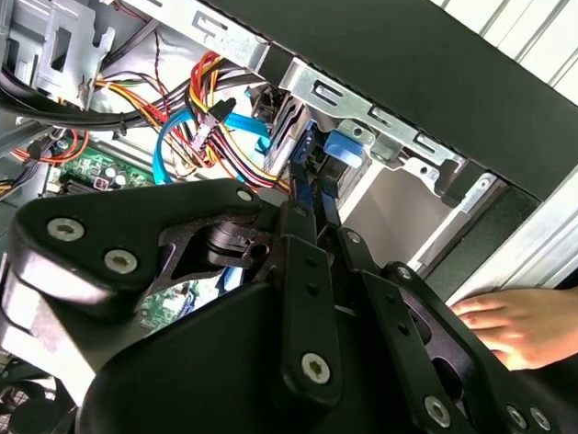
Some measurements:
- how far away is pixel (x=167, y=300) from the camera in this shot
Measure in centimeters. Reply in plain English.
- The image puts pixel (x=167, y=300) at a depth of 39 cm.
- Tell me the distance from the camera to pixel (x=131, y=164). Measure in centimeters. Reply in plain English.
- In camera coordinates, pixel (x=131, y=164) has a depth of 32 cm.
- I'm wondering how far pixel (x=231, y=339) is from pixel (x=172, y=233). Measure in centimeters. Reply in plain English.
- Going straight from pixel (x=172, y=233) to pixel (x=231, y=339) covers 3 cm.
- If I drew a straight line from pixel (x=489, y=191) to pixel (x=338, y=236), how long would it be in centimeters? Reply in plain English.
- Going straight from pixel (x=489, y=191) to pixel (x=338, y=236) covers 8 cm.
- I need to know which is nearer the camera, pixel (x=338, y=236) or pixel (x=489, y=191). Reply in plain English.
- Between pixel (x=338, y=236) and pixel (x=489, y=191), the one more in the foreground is pixel (x=338, y=236).
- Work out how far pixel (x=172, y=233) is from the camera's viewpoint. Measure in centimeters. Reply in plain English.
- Looking through the camera, pixel (x=172, y=233) is about 9 cm away.
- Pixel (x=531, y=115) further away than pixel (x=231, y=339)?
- Yep
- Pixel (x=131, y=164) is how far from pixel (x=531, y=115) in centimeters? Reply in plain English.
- The 3D distance between pixel (x=531, y=115) and pixel (x=131, y=164) comes to 29 cm.
